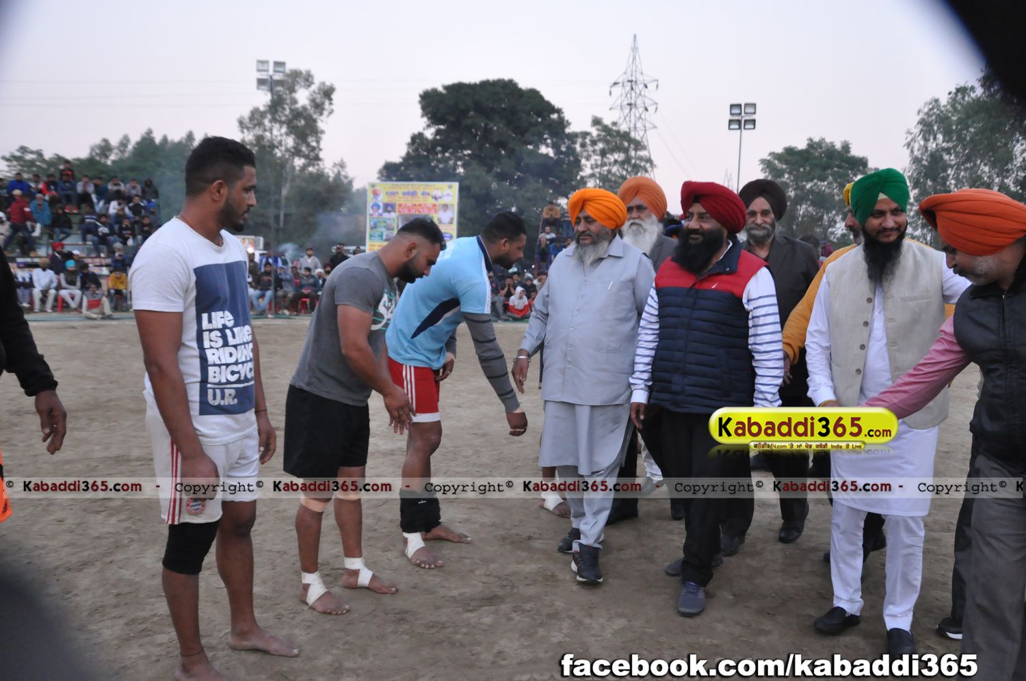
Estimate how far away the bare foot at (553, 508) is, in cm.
523.7
